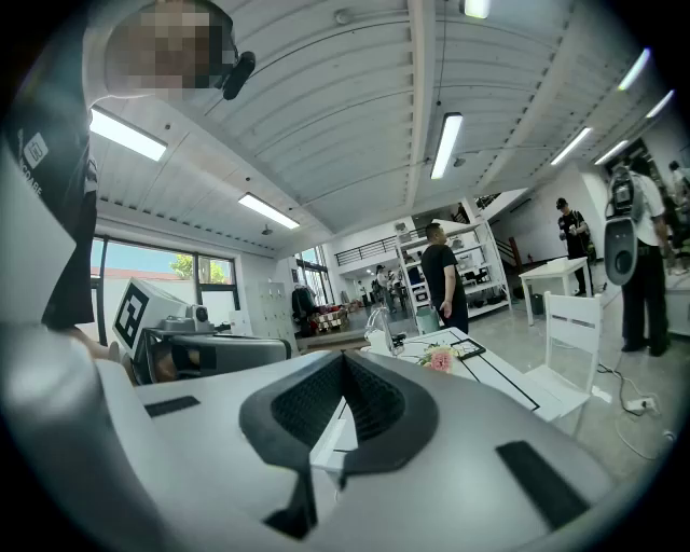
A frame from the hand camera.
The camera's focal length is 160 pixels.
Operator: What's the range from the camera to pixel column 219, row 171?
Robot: 57.1 inches or so.
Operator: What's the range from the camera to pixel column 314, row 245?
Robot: 165.3 inches or so.
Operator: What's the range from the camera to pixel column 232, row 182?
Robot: 67.0 inches or so.
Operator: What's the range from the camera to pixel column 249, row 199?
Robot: 67.3 inches or so.
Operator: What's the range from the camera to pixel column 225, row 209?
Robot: 84.4 inches or so.
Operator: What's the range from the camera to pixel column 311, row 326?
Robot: 180.1 inches or so.
